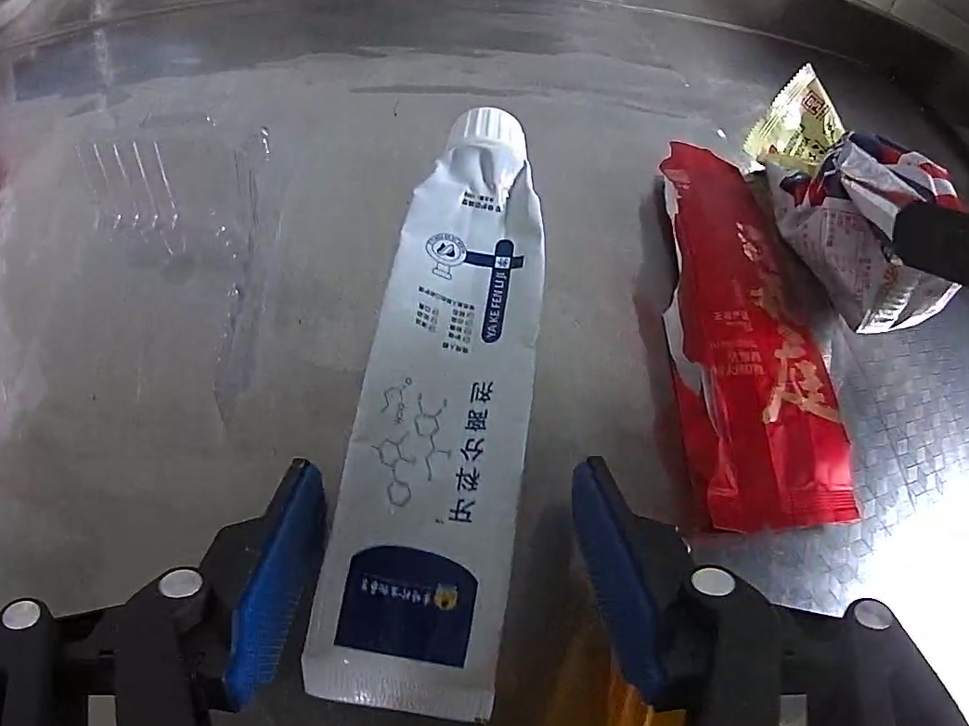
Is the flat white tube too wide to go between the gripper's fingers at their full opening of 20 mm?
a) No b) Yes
b)

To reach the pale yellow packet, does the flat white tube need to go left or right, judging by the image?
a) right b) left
a)

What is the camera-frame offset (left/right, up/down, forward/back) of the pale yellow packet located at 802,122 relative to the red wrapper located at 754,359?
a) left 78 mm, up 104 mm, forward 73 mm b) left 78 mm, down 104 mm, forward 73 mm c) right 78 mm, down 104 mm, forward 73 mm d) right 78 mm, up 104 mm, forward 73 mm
d)

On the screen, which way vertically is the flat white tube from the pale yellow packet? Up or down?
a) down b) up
a)

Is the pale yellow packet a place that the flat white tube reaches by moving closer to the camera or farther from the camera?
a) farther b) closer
a)

